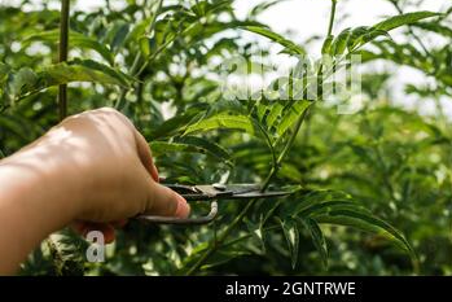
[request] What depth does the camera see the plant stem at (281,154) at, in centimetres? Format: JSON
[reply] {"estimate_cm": 117.2}
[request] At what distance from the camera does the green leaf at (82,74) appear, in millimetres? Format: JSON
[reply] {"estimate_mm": 1073}
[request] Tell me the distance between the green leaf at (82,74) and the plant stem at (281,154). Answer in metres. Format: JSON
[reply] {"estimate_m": 0.245}
